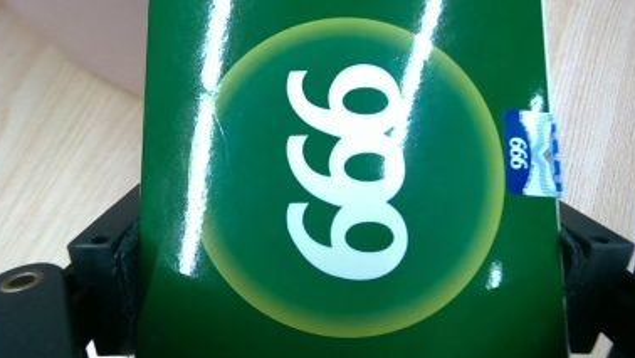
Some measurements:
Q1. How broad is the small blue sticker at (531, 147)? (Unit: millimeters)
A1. approx. 11 mm

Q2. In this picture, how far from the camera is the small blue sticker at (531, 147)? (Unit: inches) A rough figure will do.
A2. approx. 3 in

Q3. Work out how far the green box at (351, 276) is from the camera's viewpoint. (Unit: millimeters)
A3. approx. 72 mm

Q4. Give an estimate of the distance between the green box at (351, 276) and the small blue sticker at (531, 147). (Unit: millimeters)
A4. approx. 45 mm

